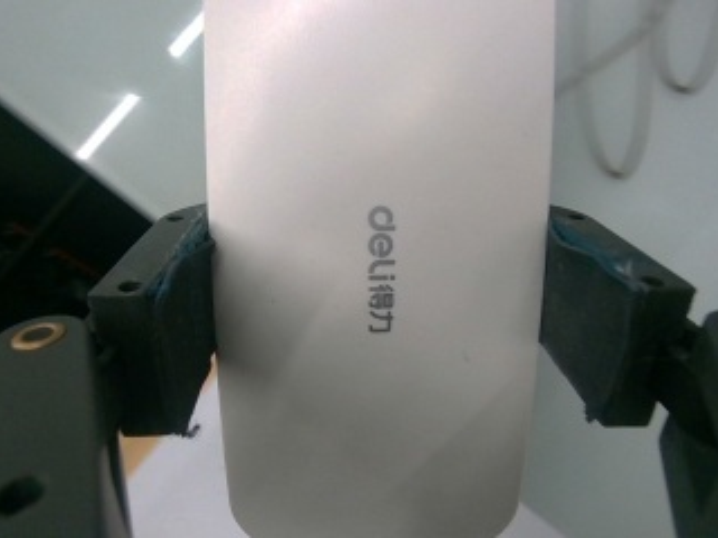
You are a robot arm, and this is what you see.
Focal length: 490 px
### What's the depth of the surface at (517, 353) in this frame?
101 millimeters

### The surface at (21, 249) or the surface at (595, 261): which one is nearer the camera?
the surface at (595, 261)

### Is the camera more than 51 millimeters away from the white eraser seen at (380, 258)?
yep

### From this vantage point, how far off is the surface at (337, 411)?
101 millimeters

